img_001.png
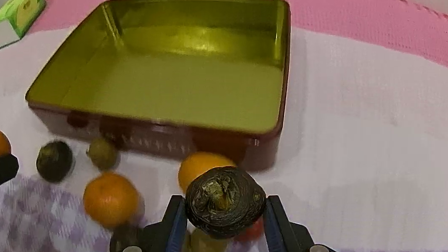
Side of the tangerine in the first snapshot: left.
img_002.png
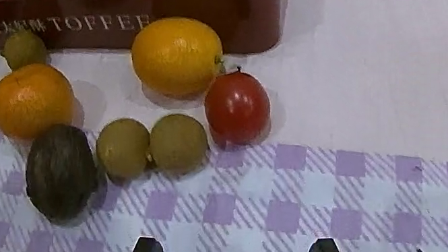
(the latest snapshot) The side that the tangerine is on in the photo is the left.
